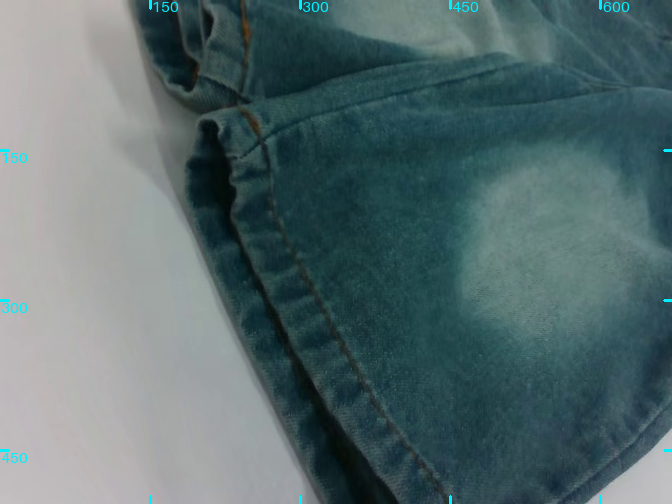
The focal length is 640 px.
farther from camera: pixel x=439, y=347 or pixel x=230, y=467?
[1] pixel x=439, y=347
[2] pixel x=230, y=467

[1] pixel x=439, y=347

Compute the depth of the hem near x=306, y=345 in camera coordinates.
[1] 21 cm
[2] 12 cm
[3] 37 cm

[1] 21 cm

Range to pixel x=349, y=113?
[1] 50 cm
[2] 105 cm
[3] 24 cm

[3] 24 cm

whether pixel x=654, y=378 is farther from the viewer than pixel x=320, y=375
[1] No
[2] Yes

[2] Yes

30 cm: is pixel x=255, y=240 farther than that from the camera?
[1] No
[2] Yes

[1] No

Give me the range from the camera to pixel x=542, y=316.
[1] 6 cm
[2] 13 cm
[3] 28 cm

[3] 28 cm

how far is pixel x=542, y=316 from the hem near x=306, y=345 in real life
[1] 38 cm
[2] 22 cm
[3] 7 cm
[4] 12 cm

[4] 12 cm

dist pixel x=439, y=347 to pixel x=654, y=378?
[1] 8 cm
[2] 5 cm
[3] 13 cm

[3] 13 cm

